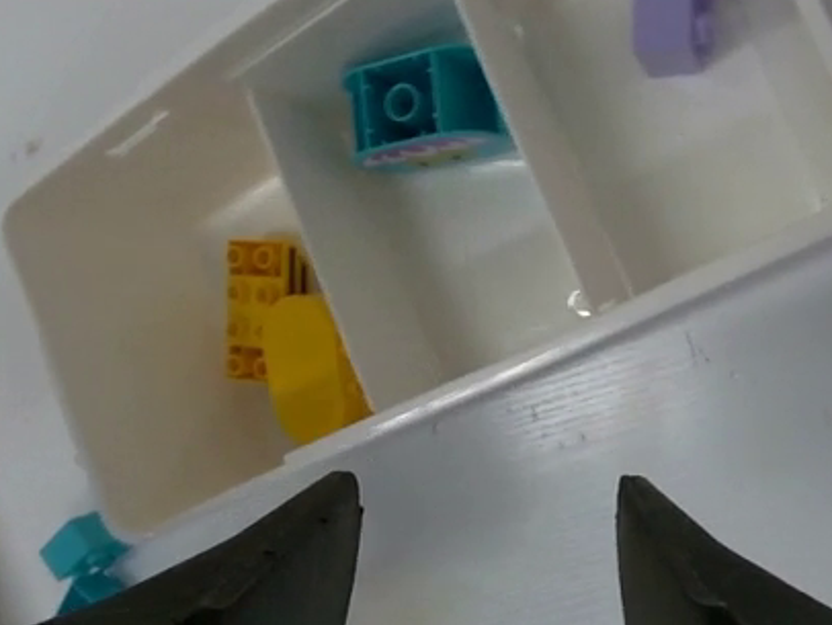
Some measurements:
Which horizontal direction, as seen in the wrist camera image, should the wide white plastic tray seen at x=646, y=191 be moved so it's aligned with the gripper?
Left

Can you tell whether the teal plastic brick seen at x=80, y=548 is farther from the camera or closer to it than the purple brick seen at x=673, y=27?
Farther

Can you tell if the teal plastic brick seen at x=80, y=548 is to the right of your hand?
No

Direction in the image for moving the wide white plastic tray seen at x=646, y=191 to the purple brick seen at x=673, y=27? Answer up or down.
Up

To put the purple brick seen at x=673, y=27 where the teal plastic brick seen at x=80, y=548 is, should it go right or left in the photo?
Left

